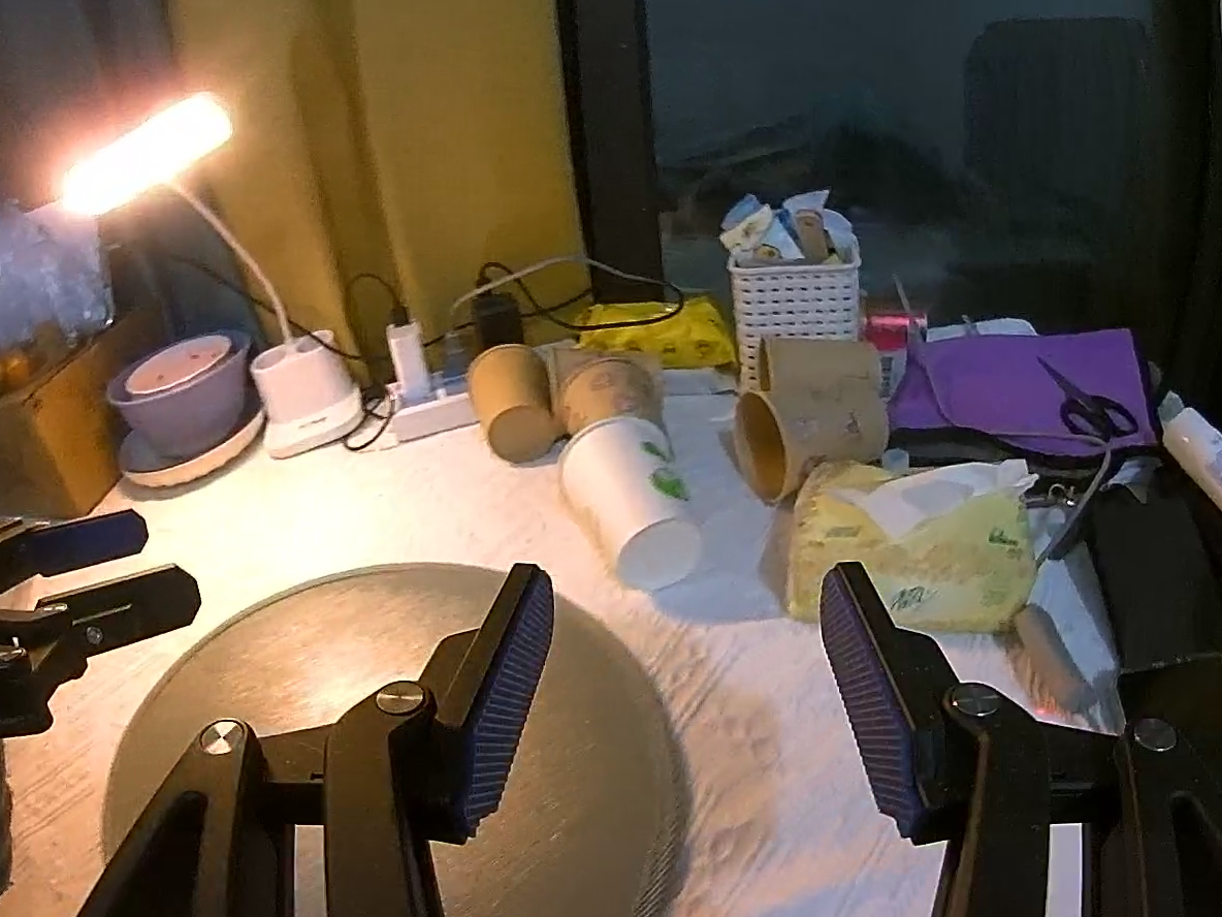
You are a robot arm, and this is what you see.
The overall length of the white paper cup at [617, 476] works out to 4 inches.
The real-world distance between the yellow tissue pack at [961, 570] and the white basket at [777, 299] is approximately 10 inches.
The distance from the camera to the yellow tissue pack at [961, 570] comes out to 11 inches.
